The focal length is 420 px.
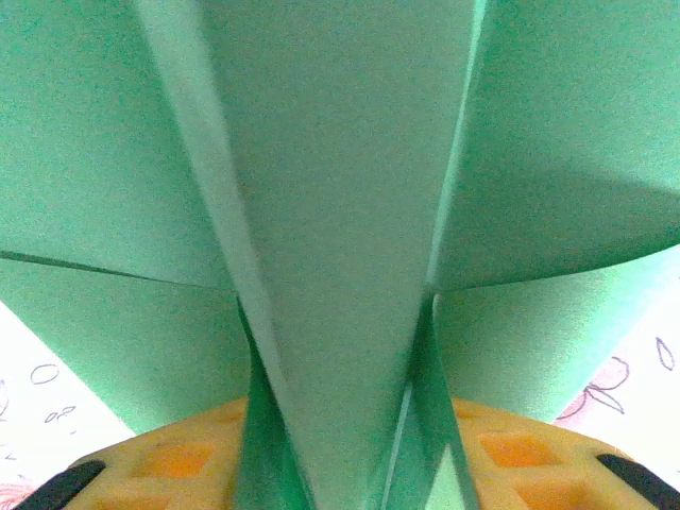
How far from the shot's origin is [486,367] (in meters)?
0.08

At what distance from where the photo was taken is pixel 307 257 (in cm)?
7.4

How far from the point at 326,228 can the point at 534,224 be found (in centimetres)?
3.8

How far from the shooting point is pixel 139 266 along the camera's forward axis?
79mm

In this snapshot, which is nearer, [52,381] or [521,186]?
[521,186]

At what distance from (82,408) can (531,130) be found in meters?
0.11

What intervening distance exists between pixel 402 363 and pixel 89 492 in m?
0.06

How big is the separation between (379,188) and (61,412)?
9.3cm

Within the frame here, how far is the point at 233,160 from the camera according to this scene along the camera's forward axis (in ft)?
0.23

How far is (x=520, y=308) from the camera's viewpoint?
0.08 metres

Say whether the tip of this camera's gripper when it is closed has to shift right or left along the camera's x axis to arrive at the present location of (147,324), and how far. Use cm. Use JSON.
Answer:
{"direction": "left", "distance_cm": 4.0}

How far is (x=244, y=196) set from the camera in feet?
0.23

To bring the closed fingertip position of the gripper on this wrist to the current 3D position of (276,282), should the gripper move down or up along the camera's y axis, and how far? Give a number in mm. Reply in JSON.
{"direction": "up", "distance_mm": 31}

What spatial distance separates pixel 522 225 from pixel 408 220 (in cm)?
2.1

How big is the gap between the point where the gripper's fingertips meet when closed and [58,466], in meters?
0.08

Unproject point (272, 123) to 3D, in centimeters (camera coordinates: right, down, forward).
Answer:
(-1.2, -2.2, 6.8)

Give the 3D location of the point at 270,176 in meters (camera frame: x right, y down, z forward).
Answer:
(-0.012, -0.013, 0.071)

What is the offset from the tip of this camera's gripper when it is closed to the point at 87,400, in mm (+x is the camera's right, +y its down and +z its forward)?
(-61, -1, 4)

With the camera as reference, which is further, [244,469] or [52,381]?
[52,381]

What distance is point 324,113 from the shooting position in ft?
0.22

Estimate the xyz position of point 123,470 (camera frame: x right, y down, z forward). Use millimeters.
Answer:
(-32, 32, 61)

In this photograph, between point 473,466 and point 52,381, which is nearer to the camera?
point 473,466

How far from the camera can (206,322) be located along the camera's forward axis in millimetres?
81

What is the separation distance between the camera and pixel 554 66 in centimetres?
6.8

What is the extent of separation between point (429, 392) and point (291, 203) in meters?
0.04
